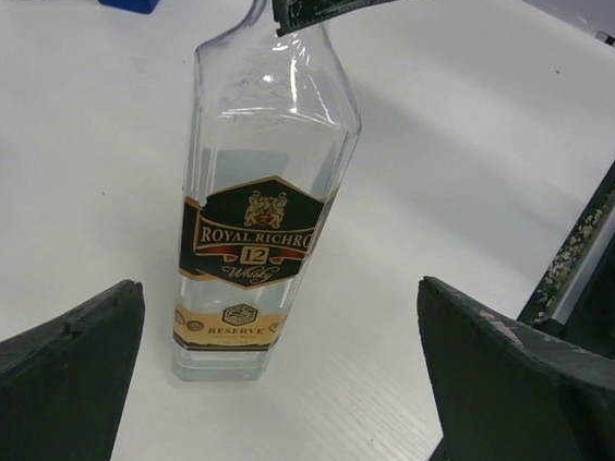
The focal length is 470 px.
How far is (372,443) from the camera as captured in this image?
30.9 centimetres

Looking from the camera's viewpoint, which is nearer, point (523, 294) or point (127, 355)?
point (127, 355)

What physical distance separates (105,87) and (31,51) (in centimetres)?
9.0

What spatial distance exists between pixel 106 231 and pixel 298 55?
251 mm

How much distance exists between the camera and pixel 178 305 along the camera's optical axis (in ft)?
0.793

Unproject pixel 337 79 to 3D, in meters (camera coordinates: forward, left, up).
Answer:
(0.180, -0.011, 0.058)

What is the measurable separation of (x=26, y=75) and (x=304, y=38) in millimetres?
368

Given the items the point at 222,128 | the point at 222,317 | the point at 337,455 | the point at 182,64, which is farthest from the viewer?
the point at 182,64

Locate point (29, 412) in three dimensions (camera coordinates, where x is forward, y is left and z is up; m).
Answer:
(0.080, 0.049, -0.032)

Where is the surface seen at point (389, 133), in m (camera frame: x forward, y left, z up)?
(0.419, -0.072, 0.086)

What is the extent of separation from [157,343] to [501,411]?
27.6cm

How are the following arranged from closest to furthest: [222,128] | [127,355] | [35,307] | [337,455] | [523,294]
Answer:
[127,355], [222,128], [337,455], [35,307], [523,294]

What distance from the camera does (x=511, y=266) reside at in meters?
0.373

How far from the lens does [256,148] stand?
0.176 m

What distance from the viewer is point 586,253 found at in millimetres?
380

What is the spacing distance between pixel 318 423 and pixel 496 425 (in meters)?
0.235

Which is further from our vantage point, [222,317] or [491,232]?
[491,232]

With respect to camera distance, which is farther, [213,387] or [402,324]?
[402,324]

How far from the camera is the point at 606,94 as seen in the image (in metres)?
0.460

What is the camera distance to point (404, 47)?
0.468 m

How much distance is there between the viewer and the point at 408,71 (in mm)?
454

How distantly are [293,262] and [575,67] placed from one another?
0.407 m

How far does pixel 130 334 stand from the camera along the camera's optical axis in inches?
5.20
